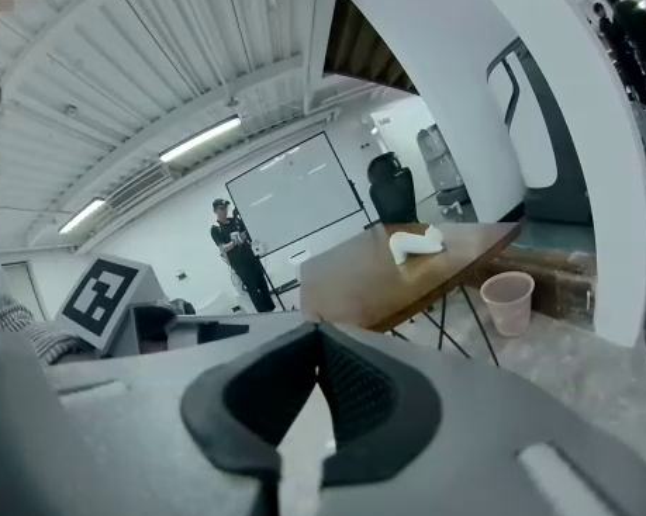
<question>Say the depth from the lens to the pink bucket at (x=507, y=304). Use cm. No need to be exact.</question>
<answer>Roughly 82 cm from the viewpoint.</answer>
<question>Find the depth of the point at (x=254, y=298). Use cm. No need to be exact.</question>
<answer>Looks like 280 cm.</answer>
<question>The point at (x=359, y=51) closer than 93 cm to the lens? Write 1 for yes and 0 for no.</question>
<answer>0</answer>
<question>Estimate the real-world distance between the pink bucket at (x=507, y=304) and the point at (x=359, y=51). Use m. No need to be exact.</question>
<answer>The distance is about 2.95 m.</answer>
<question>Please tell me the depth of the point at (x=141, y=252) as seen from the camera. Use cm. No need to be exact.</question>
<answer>Roughly 342 cm.</answer>
